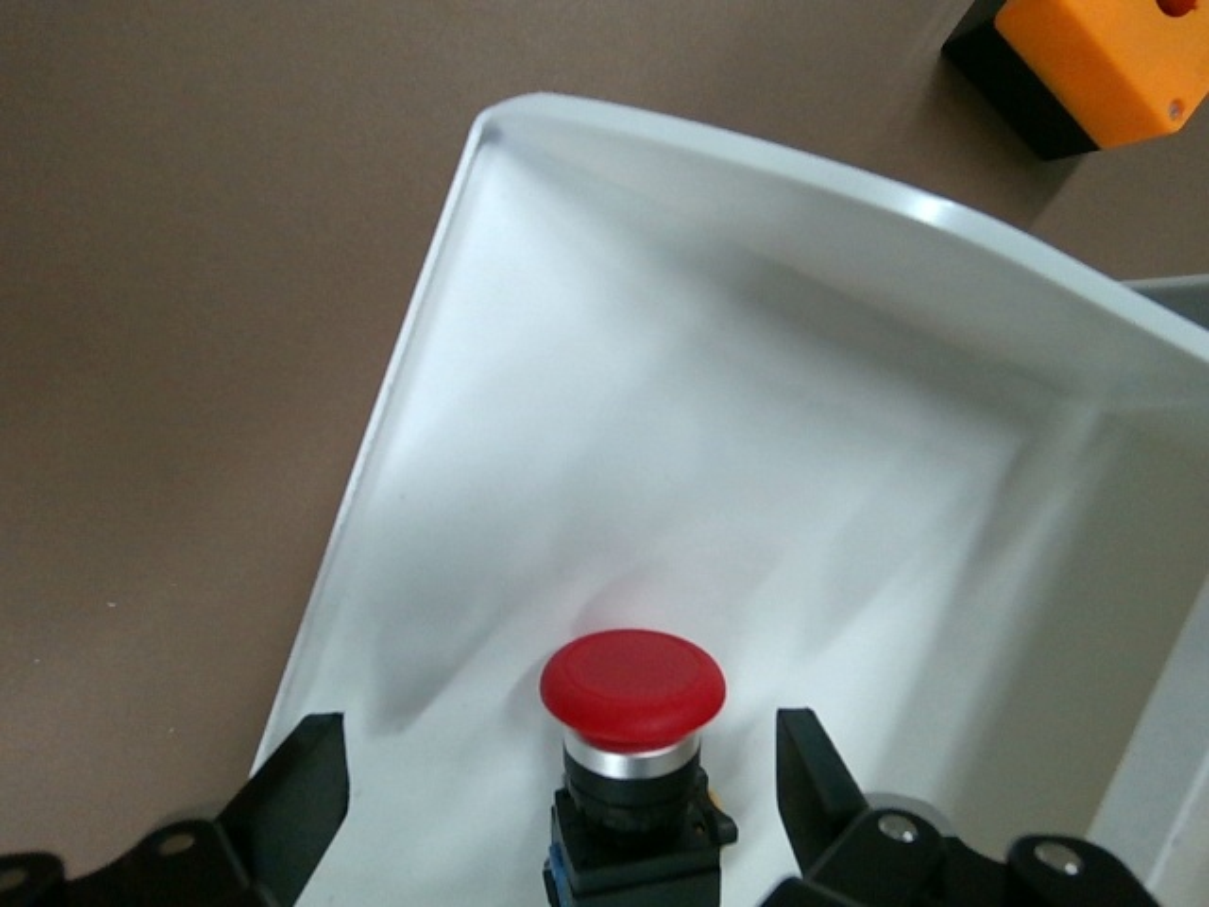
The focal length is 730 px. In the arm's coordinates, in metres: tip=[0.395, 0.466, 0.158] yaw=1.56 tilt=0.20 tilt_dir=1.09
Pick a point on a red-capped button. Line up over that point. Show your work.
Red-capped button: pixel (633, 686)
Spot straight below the gripper: (560, 722)
Error right in the picture: about 0.014 m
Error up in the picture: about 0.015 m
Picture right, in the arm's axes = (cos(yaw), sin(yaw)) = (cos(1.56), sin(1.56)) = (0.011, 1.000)
Picture up, in the arm's axes = (-sin(yaw), cos(yaw)) = (-1.000, 0.011)
Move = error right * picture right + error up * picture up = 0.014 * (0.011, 1.000) + 0.015 * (-1.000, 0.011) = (-0.015, 0.014) m
Target = tip + move = (0.395, 0.466) + (-0.015, 0.014) = (0.380, 0.480) m
Length of the move = sqrt((-0.015)^2 + 0.014^2) = 0.021 m
Lined up to begin with (within 0.02 m)? 0.021 >= 0.02, so no
